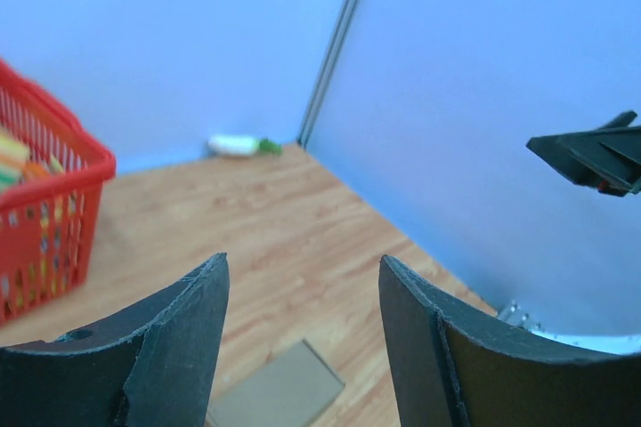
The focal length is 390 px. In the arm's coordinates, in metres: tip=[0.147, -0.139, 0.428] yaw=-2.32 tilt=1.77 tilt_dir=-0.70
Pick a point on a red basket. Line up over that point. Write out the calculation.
Red basket: pixel (7, 245)
Going straight down, the gripper lands: below the picture
Gap right in the picture ≈ -0.257 m
Gap up in the picture ≈ 0.199 m
Picture right, in the arm's axes = (cos(yaw), sin(yaw)) = (cos(-2.32), sin(-2.32)) = (-0.681, -0.732)
Picture up, in the arm's axes = (-sin(yaw), cos(yaw)) = (0.732, -0.681)
Move = gap right × picture right + gap up × picture up = -0.257 × (-0.681, -0.732) + 0.199 × (0.732, -0.681) = (0.321, 0.053) m
Target = tip + move = (0.147, -0.139) + (0.321, 0.053) = (0.468, -0.086) m
Length of the move = √(0.321² + 0.053²) = 0.325 m
Already lined up (within 0.02 m)? 0.325 ≥ 0.02, so no
